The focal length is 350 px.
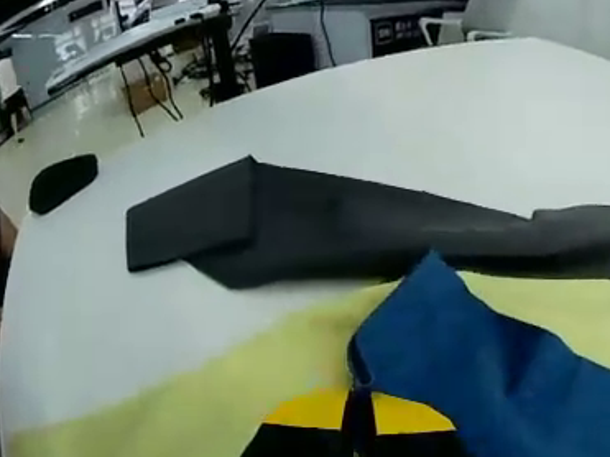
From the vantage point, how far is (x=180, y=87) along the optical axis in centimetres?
374.2

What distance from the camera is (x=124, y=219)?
0.258 meters

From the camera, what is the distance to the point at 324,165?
265 millimetres

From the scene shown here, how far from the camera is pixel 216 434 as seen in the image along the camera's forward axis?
121mm

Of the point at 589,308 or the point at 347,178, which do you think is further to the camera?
the point at 347,178

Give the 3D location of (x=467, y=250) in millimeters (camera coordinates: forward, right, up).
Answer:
(157, 79, -11)

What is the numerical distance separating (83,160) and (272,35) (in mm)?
2404

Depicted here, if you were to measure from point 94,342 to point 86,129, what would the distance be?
4.154m

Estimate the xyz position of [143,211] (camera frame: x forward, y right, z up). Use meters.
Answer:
(0.231, -0.116, 0.012)

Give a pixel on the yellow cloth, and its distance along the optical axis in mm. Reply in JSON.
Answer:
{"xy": [135, 431], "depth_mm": 124}

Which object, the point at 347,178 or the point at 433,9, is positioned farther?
the point at 433,9

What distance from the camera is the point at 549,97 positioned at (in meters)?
0.341

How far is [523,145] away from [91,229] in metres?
0.379

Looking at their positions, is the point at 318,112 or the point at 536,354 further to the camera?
the point at 318,112

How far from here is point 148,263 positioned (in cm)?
20.4

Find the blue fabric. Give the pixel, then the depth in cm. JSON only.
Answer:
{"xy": [546, 431], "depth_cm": 8.9}

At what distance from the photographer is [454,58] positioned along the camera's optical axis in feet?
1.640

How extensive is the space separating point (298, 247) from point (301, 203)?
0.141ft

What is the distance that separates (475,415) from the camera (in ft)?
0.342
